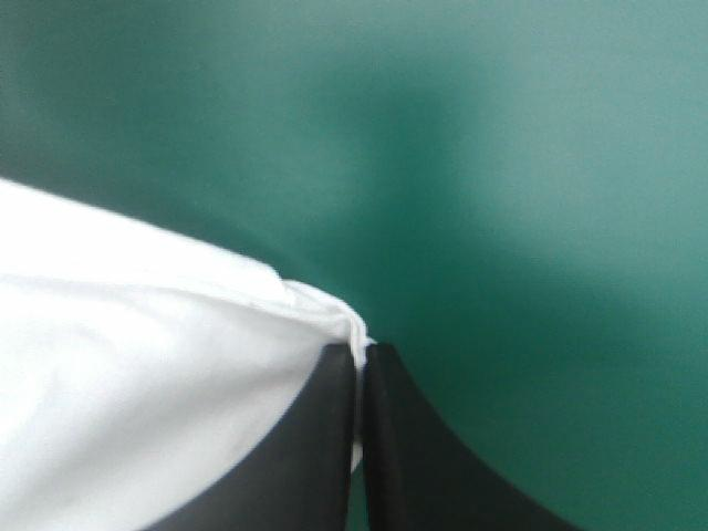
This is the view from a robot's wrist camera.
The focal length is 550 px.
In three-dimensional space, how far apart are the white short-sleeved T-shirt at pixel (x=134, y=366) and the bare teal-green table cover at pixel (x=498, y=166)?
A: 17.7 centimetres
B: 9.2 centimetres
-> B
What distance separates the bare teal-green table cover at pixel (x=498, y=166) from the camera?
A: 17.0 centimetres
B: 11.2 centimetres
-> B
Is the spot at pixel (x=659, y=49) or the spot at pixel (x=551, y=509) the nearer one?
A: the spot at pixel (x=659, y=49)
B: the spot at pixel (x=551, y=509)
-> A
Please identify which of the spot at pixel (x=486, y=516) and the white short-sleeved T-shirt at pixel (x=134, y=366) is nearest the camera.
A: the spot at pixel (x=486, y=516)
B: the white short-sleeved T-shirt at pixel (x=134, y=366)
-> A
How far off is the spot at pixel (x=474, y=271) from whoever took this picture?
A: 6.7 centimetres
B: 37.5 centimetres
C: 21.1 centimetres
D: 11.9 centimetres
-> D
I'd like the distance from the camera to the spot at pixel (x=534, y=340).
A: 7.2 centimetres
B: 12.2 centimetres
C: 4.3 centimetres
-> B
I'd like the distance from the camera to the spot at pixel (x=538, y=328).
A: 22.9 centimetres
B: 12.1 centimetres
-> B
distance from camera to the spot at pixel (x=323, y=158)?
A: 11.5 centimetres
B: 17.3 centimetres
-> A
